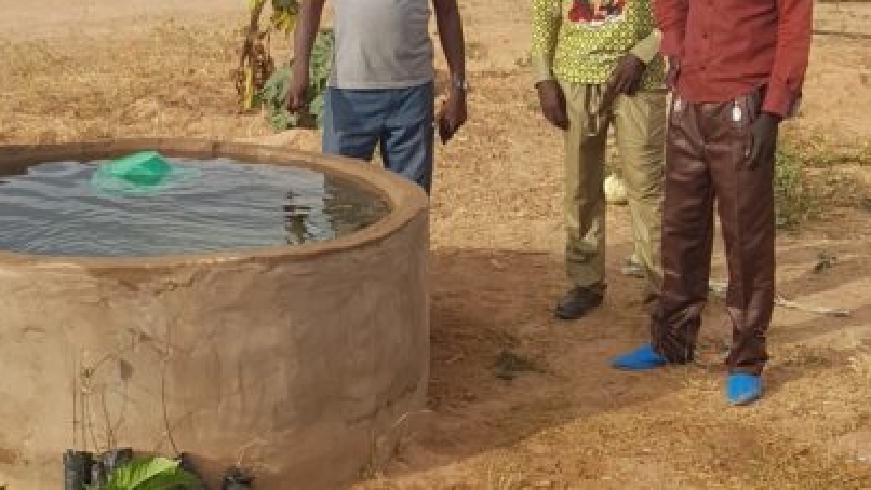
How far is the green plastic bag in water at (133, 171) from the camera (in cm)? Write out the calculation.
Edges: (95, 172), (171, 167)
Actual size: about 27.9 cm
Apparent size = sqrt((171 - 95)^2 + (172 - 167)^2) = 76 px
Focal length: about 1450 px
Distance = focal length * actual size / apparent size = 1450 * 27.9 / 76 = 532.3 cm
